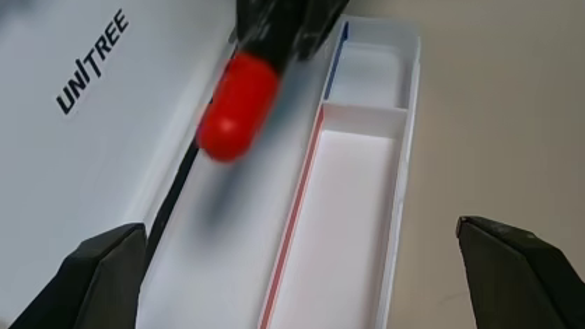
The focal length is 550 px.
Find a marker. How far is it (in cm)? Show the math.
Position in the image: (240, 107)
Endpoints: (245, 38), (290, 58)
Size in the image = √((290 - 245)² + (58 - 38)²) = 49 px
Physical size ≈ 1.8 cm
Depth = focal length × physical size / size in the image = 550 × 1.8 / 49 = 20.2 cm
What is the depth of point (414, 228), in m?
0.21
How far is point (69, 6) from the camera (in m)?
0.19
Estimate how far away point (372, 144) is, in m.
0.23
